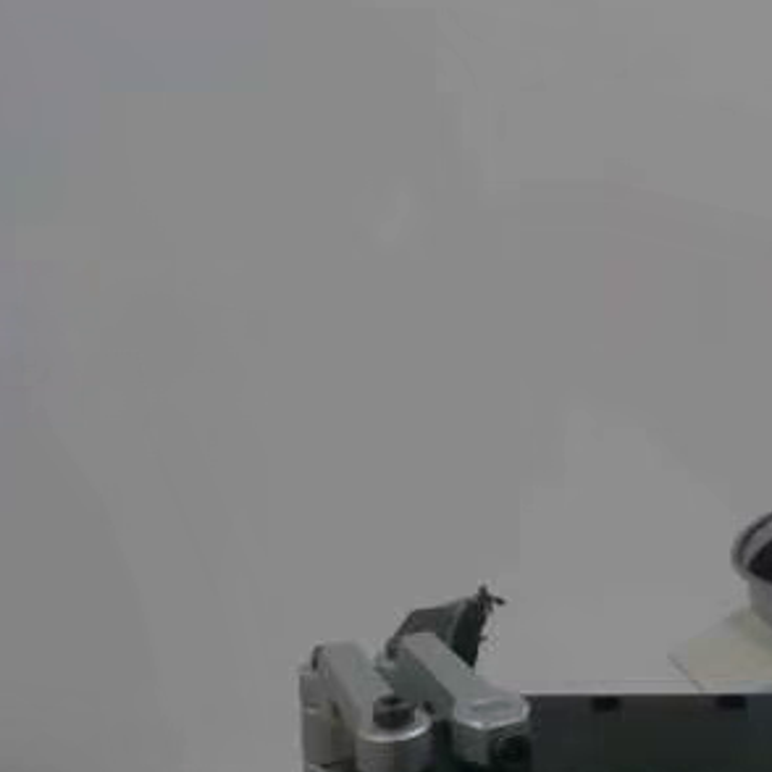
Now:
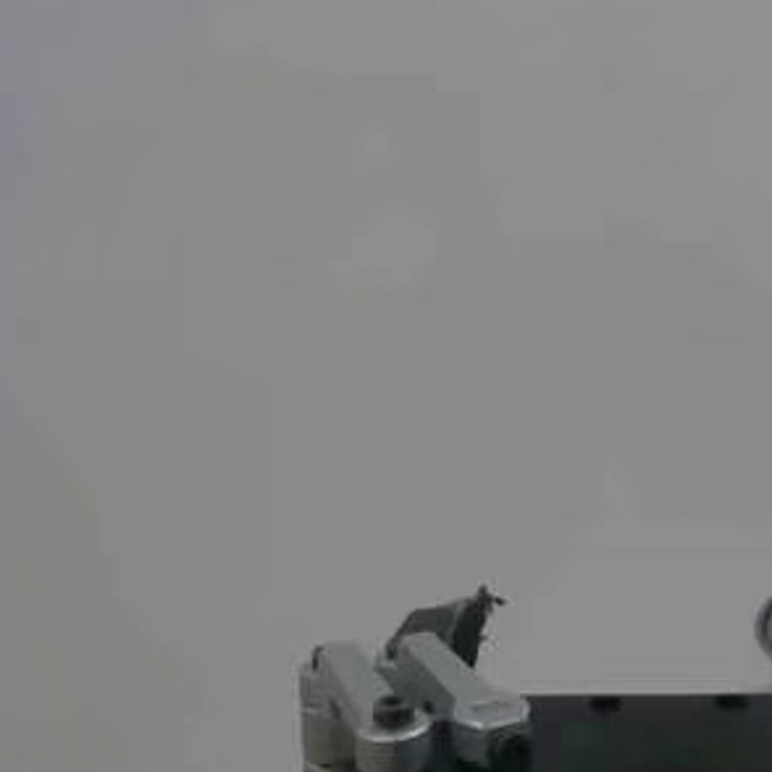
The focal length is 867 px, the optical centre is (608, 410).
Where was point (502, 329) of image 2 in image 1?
[478, 277]
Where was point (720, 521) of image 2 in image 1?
[698, 468]
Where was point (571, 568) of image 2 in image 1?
[550, 516]
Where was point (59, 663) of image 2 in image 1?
[36, 617]
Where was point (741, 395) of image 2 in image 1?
[718, 342]
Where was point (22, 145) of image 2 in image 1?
out of view
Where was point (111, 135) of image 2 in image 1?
[75, 81]
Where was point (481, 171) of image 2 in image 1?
[455, 118]
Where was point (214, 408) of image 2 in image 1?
[187, 359]
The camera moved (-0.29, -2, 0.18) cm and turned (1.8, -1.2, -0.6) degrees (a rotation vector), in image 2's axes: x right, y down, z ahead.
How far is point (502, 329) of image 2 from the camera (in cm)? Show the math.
Same point in image 1: (478, 277)
Lens distortion: small
With the camera's turn undone = (478, 277) rotated by (-1.8, 1.2, 0.6) degrees = (498, 304)
Parallax in y = 304 − 329 = -25 px
Pixels from centre = 304 − 410 = -106 px
Depth = (focal length × move down − pixels from centre × move ahead) / parallax = (867 × (-2) − (-106) × 0.18) / (-25) = (-1734 − (-19.08)) / (-25) = -1714.92 / (-25) = 68.6 cm
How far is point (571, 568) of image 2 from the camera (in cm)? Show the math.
Same point in image 1: (550, 516)
Lens distortion: small
With the camera's turn undone = (550, 516) rotated by (-1.8, 1.2, 0.6) degrees = (567, 543)
Parallax in y = 543 − 568 = -25 px
Pixels from centre = 543 − 410 = 133 px
Depth = (focal length × move down − pixels from centre × move ahead) / parallax = (867 × (-2) − 133 × 0.18) / (-25) = (-1734 − 23.94) / (-25) = -1757.94 / (-25) = 70.3 cm
